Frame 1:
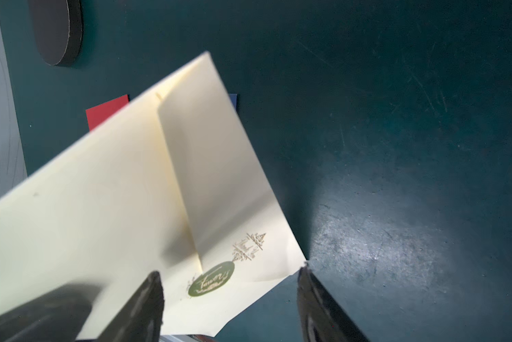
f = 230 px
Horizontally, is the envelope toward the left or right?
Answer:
Left
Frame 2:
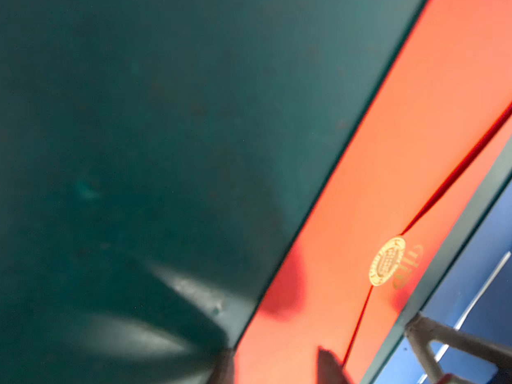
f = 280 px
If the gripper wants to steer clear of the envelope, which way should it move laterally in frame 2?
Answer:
Left
